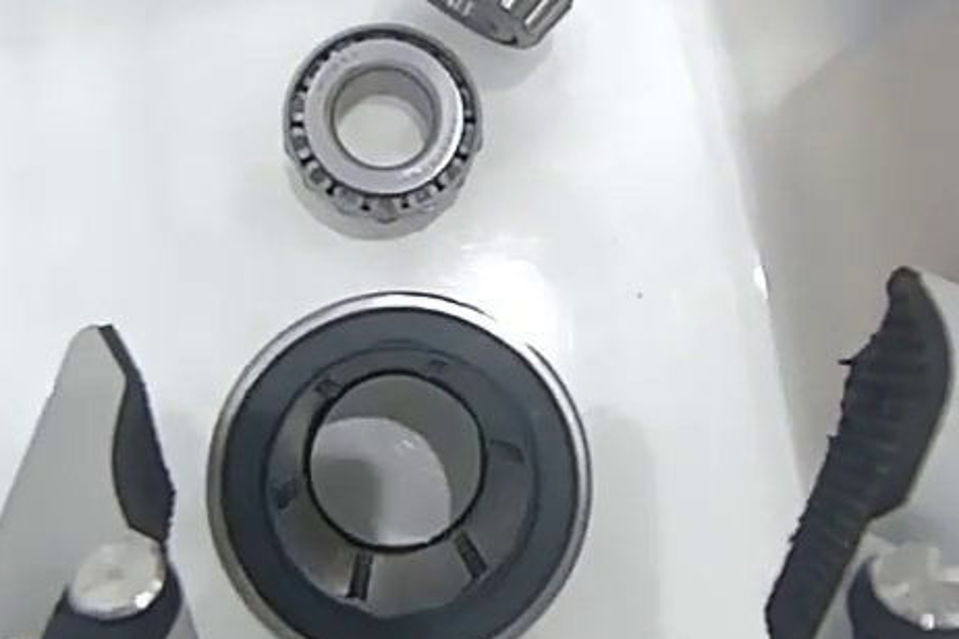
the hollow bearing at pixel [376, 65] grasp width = 4 centimeters.
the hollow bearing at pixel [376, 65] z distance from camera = 19 centimeters.
